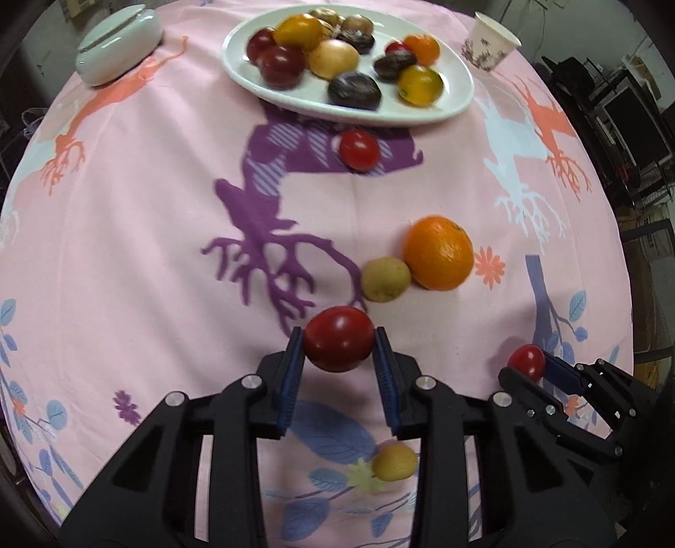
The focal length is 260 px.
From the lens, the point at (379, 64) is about 18.0 centimetres away.
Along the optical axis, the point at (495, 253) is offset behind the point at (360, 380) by 3.4 centimetres.
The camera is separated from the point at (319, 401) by 14.1 centimetres.
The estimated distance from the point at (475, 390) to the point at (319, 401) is 11.2 centimetres.
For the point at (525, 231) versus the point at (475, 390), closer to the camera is the point at (475, 390).
